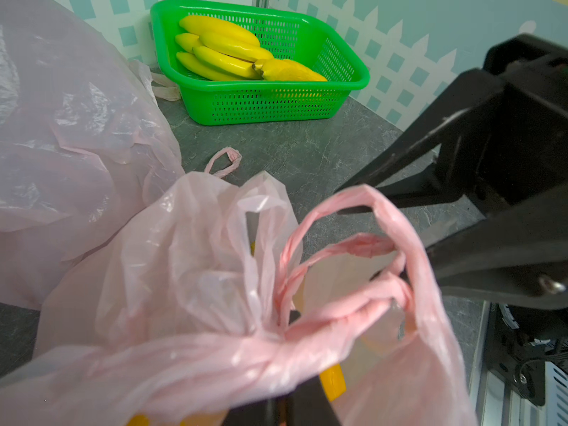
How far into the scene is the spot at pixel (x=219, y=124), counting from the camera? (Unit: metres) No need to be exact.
about 0.42 metres
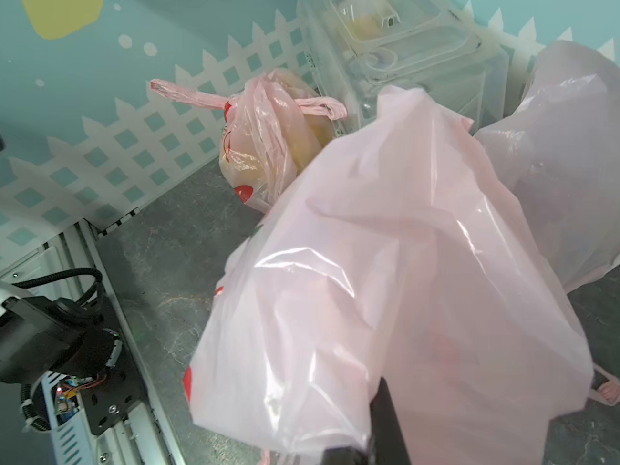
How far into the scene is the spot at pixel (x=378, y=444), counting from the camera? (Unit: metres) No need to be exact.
about 0.07 metres
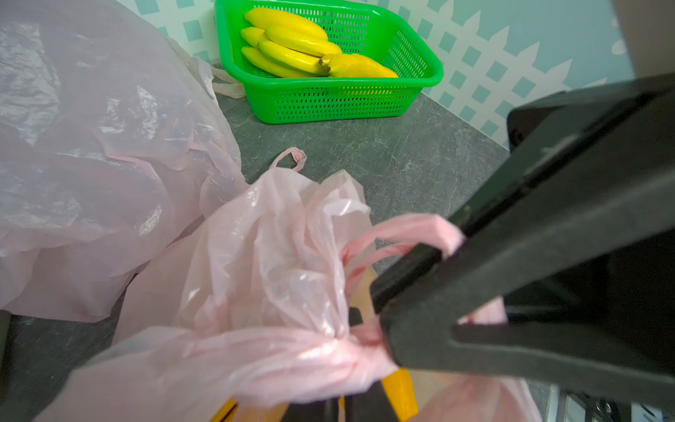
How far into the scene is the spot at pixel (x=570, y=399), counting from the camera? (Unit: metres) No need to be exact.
about 0.27 metres
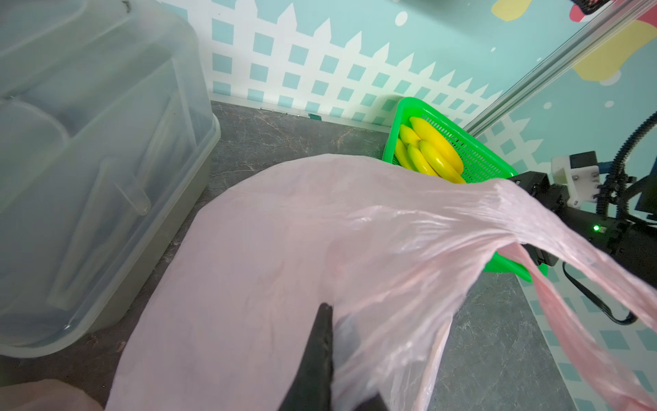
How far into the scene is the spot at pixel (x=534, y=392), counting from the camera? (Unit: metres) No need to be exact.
about 0.42 metres
